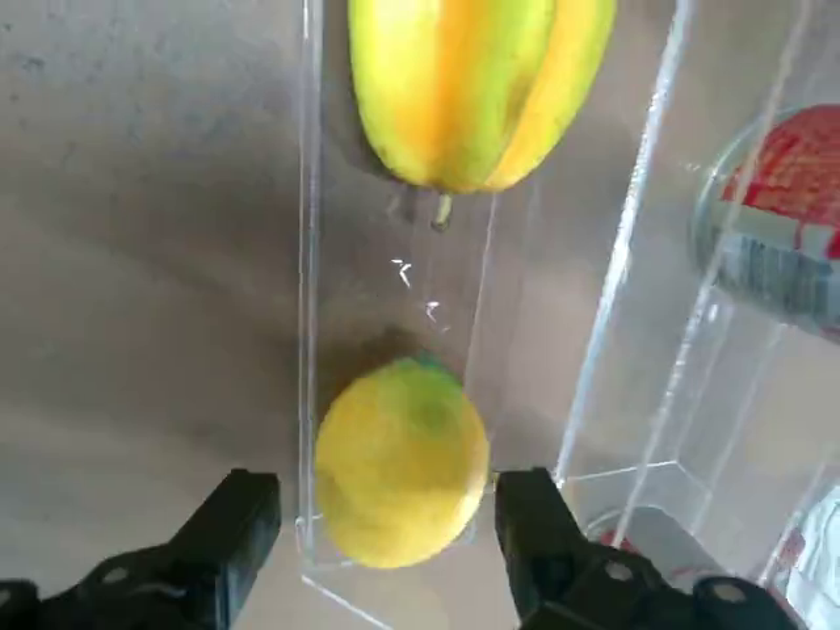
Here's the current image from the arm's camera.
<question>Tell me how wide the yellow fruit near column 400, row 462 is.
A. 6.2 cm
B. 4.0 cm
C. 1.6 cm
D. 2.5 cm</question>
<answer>A</answer>
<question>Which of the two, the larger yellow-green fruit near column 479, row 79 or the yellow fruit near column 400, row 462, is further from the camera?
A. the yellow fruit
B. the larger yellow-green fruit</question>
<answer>A</answer>
